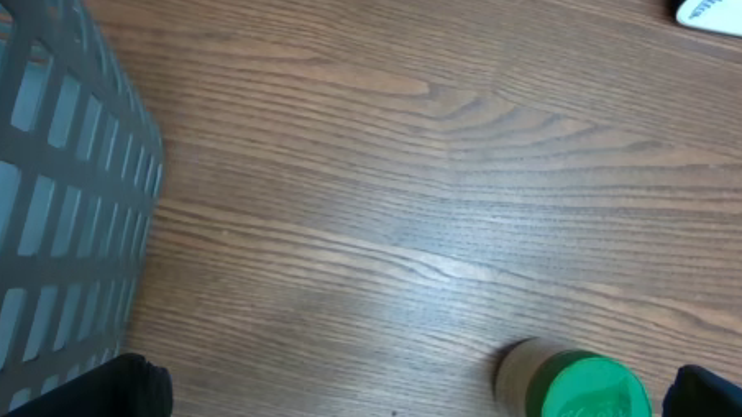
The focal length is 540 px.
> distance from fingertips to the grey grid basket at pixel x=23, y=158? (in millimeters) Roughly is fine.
135 millimeters
